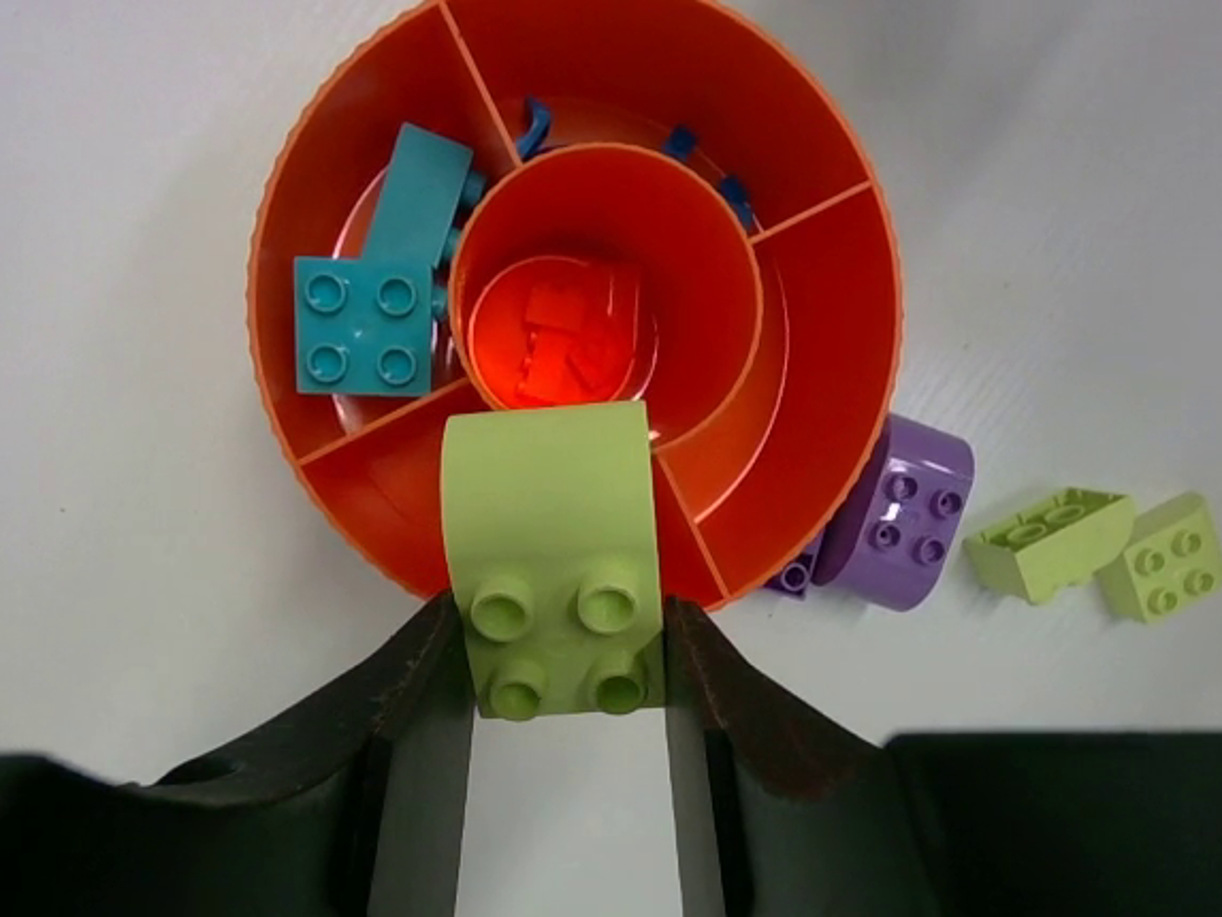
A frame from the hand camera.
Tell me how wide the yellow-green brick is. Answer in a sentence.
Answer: Width-wise, the yellow-green brick comes in at 3.3cm.
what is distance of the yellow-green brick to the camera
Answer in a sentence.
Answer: The yellow-green brick sits 12.8cm from the camera.
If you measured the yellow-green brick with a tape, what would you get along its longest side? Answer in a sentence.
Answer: The estimate for the length of the yellow-green brick is 5.1cm.
